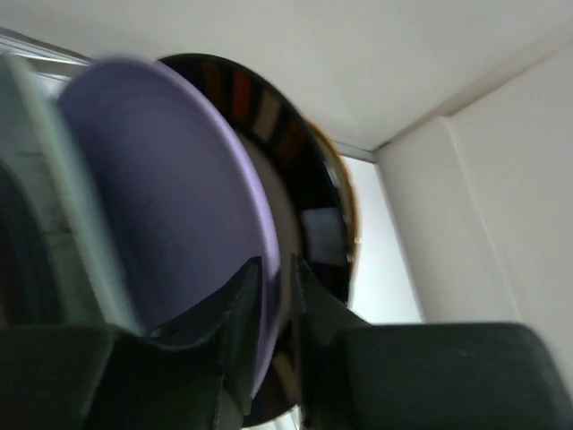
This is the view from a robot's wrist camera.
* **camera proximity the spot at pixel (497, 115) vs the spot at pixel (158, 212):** the spot at pixel (158, 212)
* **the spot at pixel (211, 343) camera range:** 0.061 m
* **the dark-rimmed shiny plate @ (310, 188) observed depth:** 0.173 m
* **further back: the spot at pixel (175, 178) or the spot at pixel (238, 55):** the spot at pixel (238, 55)
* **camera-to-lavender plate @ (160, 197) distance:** 0.179 m
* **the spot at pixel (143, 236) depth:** 0.187 m
